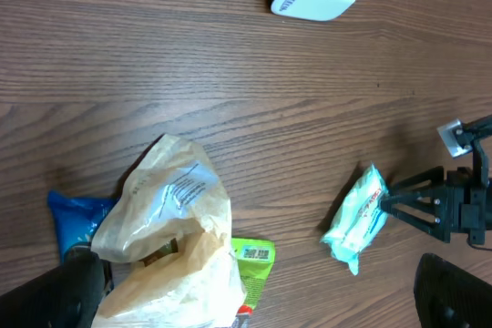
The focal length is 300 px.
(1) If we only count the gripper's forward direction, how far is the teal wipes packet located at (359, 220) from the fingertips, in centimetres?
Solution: 23.2
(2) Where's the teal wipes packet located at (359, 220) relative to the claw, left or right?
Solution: right
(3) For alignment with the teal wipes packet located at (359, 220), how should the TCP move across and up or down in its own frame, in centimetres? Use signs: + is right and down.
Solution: 13.2, 15.3
